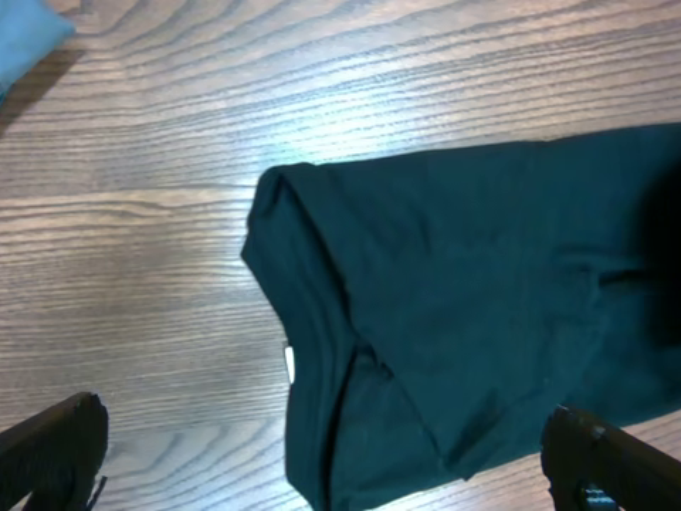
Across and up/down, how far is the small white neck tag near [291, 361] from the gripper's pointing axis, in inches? Move the gripper 1.0 inches left and 5.2 inches down.
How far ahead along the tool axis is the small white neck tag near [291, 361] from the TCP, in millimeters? 182 millimeters.
